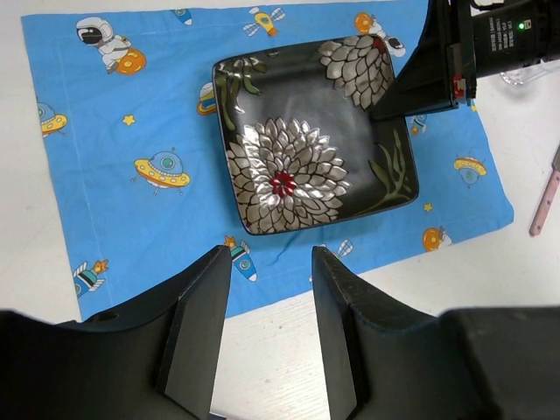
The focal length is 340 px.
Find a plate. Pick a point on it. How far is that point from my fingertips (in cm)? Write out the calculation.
Where the fingertips would meet: pixel (269, 252), depth: about 14.9 cm
Plate: pixel (311, 162), depth: about 36.7 cm
Forward = object depth - fingertip depth = 36.7 - 14.9 = 21.8 cm
Right of the fingertips: about 3.7 cm
Down from the fingertips: about -7.3 cm
Distance = sqrt(forward^2 + right^2 + down^2) = sqrt(21.8^2 + 3.7^2 + (-7.3)^2) = 23.3 cm
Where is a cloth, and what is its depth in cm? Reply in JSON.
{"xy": [121, 79], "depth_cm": 37.1}
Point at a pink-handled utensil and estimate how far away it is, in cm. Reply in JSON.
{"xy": [535, 229], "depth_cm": 49.5}
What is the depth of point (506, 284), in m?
0.466
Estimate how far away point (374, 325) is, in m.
0.062
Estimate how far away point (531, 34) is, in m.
0.291
